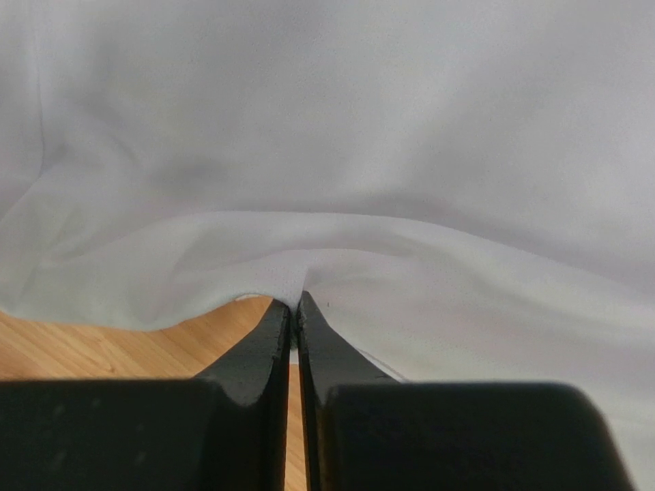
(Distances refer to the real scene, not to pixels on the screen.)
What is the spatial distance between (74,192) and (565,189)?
0.213m

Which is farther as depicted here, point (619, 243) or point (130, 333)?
point (130, 333)

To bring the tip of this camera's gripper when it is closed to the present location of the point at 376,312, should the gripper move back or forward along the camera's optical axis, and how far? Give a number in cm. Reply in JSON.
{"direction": "forward", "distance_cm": 5.5}

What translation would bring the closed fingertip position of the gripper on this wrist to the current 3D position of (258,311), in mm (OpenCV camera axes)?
(-23, 15, 61)

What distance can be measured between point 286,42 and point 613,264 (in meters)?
0.166

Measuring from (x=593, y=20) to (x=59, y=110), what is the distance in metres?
0.220

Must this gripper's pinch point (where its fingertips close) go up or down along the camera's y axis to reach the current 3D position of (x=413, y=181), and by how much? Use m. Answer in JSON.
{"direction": "up", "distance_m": 0.044}

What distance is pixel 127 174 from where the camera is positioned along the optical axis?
19.1 cm

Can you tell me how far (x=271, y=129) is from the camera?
186 millimetres

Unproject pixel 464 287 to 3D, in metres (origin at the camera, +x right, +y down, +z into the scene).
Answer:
(0.060, 0.018, 0.198)

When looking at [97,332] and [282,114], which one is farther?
[97,332]

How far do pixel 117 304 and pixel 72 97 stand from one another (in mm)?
95

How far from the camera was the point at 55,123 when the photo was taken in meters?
0.186

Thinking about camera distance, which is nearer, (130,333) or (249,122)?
(249,122)

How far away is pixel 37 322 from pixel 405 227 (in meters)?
0.192

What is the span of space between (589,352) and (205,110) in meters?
0.201

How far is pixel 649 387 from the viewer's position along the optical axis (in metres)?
0.208

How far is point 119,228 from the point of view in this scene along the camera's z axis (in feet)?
0.638

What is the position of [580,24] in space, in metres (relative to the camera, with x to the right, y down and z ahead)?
(0.096, -0.084, 0.172)

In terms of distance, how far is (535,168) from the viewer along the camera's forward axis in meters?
0.187

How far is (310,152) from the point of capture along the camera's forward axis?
189 millimetres

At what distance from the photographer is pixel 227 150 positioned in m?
0.189

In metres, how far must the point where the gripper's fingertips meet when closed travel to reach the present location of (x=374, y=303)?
0.063

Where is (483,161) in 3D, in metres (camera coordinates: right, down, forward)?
(0.064, -0.035, 0.187)

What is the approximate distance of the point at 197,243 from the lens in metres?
0.192
